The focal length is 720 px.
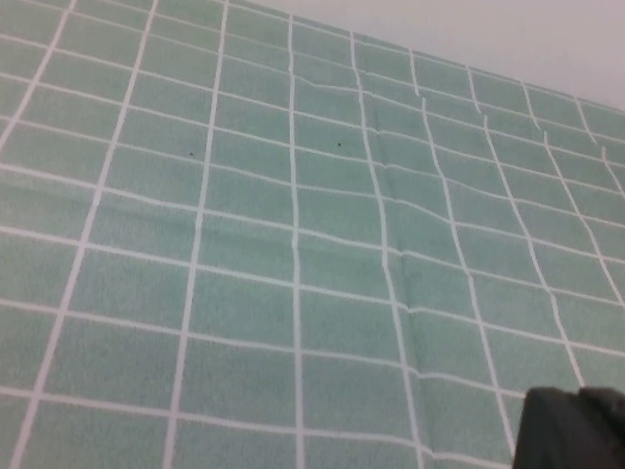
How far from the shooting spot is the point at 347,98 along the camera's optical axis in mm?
553

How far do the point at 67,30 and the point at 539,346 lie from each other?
36.7cm

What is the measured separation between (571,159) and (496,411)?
0.295 metres

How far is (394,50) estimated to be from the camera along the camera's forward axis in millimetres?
635

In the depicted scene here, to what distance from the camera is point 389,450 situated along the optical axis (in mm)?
314

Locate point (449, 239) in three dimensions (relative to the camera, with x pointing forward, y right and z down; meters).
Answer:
(0.450, 0.085, 0.003)

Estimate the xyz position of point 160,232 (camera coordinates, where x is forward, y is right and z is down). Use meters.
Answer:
(0.380, -0.080, -0.001)

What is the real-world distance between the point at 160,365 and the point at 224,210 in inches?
4.71

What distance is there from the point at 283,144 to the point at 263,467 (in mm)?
243

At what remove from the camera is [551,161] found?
56.7cm

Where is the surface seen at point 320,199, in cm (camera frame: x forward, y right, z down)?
(44.4, 0.5, -2.1)

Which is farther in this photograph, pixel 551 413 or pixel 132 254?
pixel 132 254

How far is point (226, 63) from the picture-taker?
1.751 ft

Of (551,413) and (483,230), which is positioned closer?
(551,413)

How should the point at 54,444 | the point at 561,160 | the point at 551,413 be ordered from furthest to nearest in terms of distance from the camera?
the point at 561,160 > the point at 54,444 > the point at 551,413

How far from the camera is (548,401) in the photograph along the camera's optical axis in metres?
0.107

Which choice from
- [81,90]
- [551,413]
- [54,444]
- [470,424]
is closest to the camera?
[551,413]

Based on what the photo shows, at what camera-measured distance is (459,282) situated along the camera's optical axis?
420mm

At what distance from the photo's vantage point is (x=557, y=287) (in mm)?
444

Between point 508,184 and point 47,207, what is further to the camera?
point 508,184

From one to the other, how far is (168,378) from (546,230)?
291 mm

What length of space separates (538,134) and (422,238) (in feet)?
0.685

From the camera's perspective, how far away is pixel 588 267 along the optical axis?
1.539 feet
